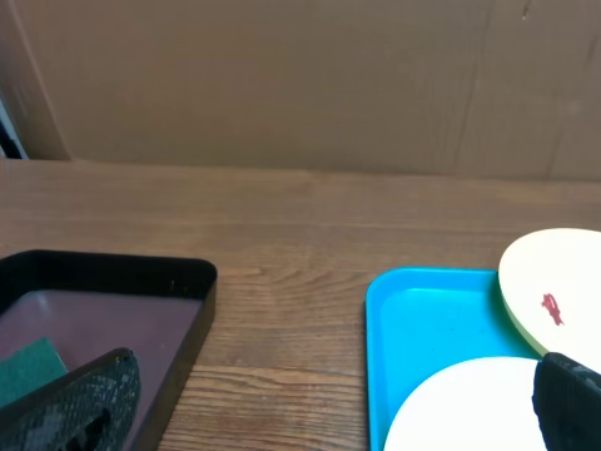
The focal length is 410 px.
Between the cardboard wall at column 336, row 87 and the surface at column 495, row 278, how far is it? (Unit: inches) Estimated: 13.0 in.
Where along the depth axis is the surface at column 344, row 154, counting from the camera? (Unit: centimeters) Around 60.3 cm.
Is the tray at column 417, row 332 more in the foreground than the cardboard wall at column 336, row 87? yep
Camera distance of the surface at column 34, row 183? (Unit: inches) Its depth is about 23.5 in.
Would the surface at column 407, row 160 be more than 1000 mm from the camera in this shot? nope
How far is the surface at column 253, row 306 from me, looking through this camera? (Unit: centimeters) Depth: 36.1 cm.
